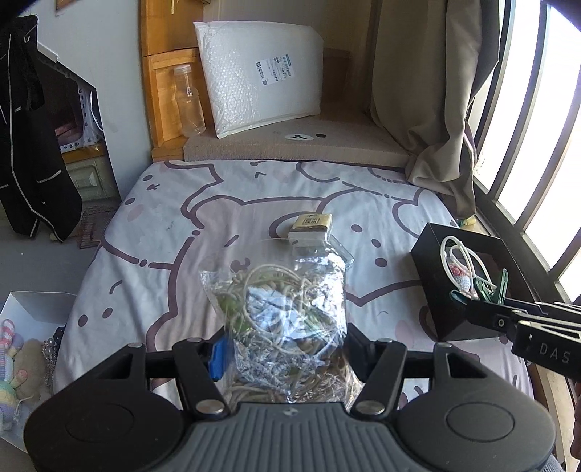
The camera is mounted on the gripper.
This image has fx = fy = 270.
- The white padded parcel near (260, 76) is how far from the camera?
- 0.572 m
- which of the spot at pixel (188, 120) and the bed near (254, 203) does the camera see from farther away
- the spot at pixel (188, 120)
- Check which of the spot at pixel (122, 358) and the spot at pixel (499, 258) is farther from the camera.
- the spot at pixel (499, 258)
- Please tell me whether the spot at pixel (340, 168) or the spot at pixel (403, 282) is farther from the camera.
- the spot at pixel (340, 168)
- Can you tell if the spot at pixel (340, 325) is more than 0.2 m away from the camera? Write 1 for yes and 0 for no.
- 0
